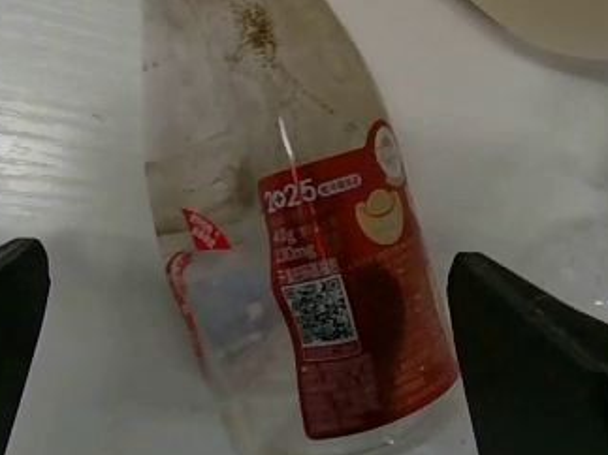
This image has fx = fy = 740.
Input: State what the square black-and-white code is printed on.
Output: On the red label
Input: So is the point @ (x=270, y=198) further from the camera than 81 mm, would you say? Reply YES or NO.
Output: YES
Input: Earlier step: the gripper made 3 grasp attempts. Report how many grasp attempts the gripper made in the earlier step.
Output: The gripper made 3 grasp attempts.
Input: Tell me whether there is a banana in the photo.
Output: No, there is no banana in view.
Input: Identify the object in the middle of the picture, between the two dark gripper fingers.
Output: It is a clear bottle with a red label.
